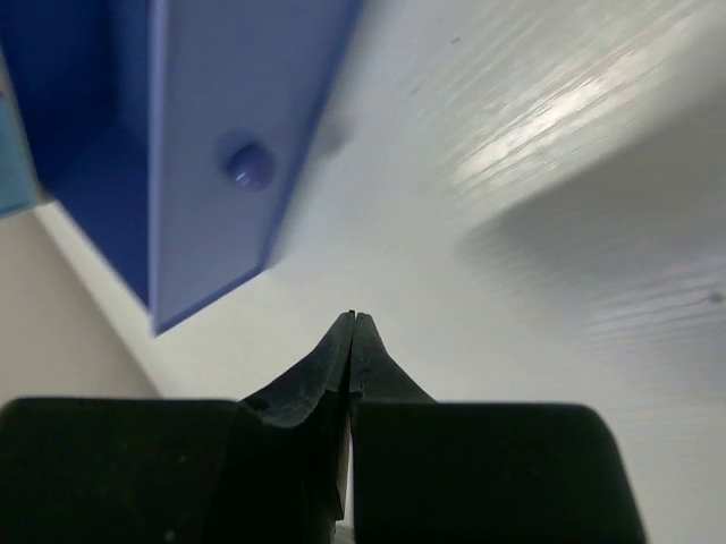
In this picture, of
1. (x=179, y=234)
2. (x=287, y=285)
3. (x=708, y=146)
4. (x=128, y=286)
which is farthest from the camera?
(x=287, y=285)

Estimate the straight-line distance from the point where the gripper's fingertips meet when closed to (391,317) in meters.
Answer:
0.080

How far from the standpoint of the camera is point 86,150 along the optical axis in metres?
0.275

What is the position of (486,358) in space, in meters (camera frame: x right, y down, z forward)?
(0.050, 0.040, 0.197)

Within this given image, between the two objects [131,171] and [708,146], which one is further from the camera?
[131,171]

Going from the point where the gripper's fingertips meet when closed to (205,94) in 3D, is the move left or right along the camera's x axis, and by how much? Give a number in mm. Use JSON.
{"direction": "left", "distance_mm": 44}

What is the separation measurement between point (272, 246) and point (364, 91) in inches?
4.47

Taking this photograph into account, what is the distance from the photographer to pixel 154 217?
16.0 centimetres

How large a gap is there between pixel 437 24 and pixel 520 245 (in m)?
0.080

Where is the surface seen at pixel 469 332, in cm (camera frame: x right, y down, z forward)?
(4.2, 2.8, 19.7)

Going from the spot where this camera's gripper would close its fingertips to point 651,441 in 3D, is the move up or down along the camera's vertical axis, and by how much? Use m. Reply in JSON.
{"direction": "down", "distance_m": 0.044}

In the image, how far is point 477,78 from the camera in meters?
0.145

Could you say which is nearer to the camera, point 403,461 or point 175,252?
point 403,461

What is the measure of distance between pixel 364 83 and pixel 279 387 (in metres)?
0.131

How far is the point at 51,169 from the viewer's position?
10.28 inches

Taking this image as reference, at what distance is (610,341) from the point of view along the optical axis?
15.5 cm

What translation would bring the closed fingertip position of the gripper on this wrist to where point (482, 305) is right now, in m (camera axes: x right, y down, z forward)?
(0.051, -0.004, 0.036)

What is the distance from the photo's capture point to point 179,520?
0.029 meters

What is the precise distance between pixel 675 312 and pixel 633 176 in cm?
4.5

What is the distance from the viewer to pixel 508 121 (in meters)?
0.144

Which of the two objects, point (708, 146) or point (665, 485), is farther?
point (665, 485)

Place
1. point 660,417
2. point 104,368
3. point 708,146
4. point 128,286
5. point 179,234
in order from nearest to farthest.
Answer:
point 708,146 → point 660,417 → point 179,234 → point 128,286 → point 104,368

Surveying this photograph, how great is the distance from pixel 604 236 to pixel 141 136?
11.07 inches

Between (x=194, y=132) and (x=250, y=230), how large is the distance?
8.4cm

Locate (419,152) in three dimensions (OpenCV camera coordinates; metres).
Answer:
(0.018, -0.045, 0.172)

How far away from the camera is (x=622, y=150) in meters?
0.126

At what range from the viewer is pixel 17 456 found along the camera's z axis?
3.1 centimetres
